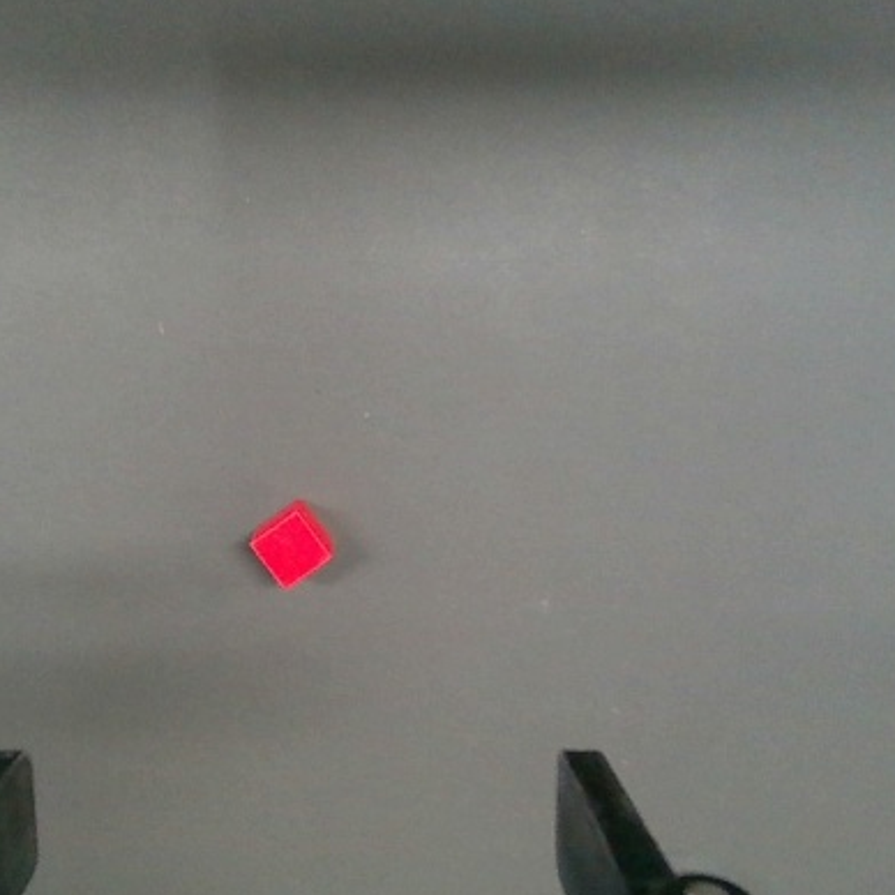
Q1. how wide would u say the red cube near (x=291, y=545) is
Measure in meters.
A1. approx. 0.04 metres

